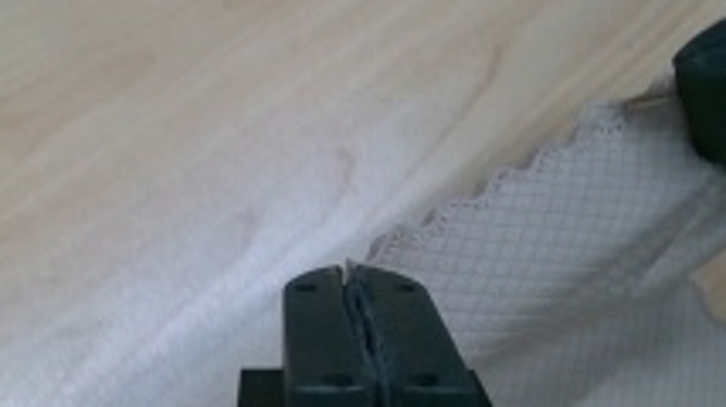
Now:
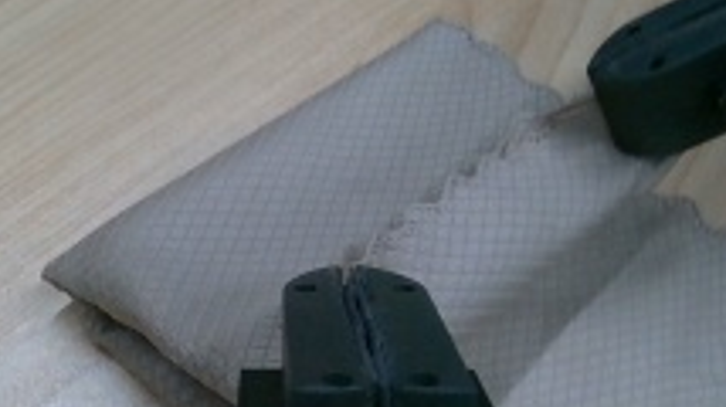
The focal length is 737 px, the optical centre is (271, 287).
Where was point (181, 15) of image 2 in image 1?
hidden
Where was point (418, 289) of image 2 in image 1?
on the gripper
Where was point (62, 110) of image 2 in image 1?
out of view
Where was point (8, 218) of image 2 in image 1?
out of view
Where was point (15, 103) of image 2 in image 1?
out of view
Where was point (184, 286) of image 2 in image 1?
out of view
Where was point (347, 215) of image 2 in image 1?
out of view
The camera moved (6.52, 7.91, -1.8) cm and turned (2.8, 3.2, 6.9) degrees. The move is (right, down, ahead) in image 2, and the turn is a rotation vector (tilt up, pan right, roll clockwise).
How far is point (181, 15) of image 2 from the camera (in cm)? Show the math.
In image 1: hidden, so can't triangulate
Depth by eye ≈ 20.1 cm
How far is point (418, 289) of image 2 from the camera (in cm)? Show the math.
In image 1: it moves with the camera, so can't triangulate
Depth by eye ≈ 9.8 cm
